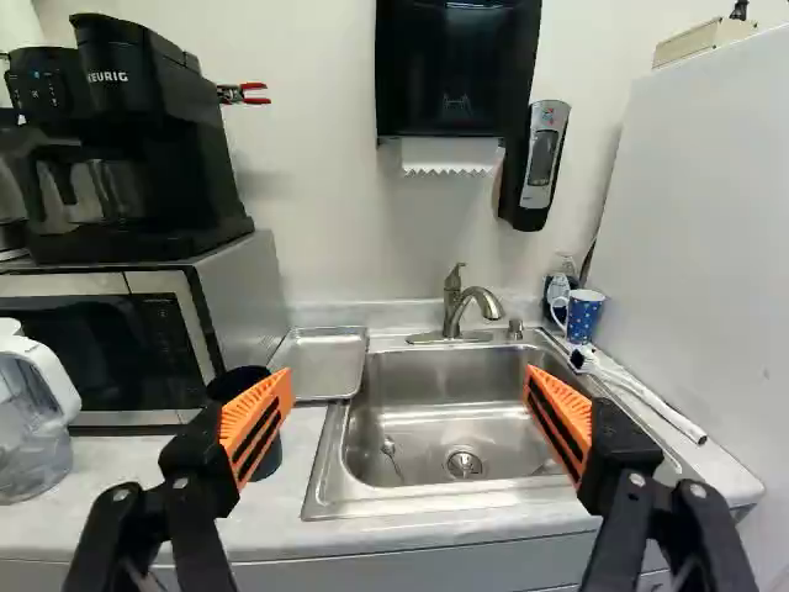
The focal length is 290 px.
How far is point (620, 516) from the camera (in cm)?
9.2
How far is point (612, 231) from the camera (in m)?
0.79
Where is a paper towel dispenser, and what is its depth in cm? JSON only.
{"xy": [453, 61], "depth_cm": 51.3}
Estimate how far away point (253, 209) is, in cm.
79.6
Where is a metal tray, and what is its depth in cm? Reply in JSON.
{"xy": [324, 357], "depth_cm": 79.2}
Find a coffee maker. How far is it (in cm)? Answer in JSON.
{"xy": [127, 179], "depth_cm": 50.5}
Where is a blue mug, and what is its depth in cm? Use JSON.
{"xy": [584, 302], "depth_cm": 78.7}
